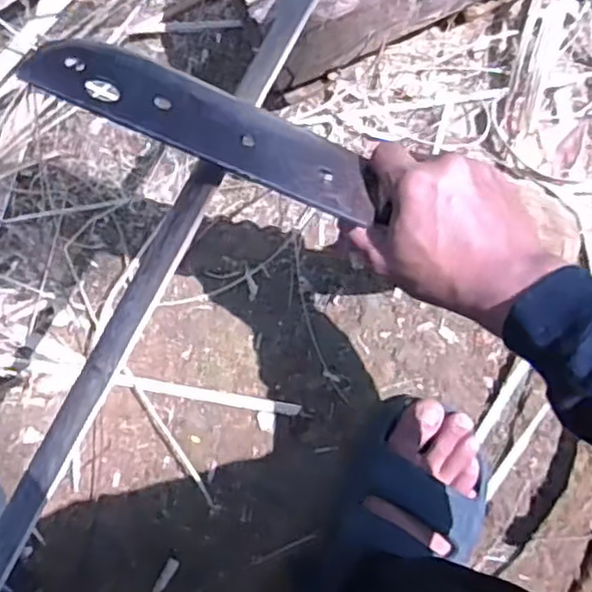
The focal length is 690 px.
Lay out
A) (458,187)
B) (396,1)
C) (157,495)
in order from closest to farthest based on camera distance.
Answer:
(458,187)
(396,1)
(157,495)

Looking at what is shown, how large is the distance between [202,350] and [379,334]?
16.4 cm

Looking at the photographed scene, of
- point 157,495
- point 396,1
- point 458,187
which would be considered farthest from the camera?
point 157,495

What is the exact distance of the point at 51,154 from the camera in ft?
2.117

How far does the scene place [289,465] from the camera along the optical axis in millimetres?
630

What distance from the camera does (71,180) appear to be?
2.132 ft

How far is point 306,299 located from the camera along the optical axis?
644 millimetres

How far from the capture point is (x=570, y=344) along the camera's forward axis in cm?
34.9

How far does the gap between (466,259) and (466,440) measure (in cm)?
26.0

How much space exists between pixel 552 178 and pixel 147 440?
0.452 m

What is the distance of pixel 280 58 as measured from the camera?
45.0 centimetres

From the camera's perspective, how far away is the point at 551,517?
0.648m

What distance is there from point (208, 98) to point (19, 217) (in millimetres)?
315

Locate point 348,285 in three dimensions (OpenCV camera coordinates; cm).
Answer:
(4.8, -1.1, 65.0)

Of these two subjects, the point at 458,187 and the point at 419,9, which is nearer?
the point at 458,187

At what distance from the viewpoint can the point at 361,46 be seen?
1.912 ft

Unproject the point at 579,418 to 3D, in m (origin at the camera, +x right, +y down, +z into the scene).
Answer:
(0.139, 0.059, 0.354)

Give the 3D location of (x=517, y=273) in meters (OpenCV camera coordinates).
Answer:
(0.120, -0.013, 0.382)

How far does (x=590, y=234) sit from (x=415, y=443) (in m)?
0.257

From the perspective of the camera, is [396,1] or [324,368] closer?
[396,1]

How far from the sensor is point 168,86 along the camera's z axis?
39.5 cm

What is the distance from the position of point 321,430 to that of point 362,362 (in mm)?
72

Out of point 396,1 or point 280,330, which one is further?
point 280,330
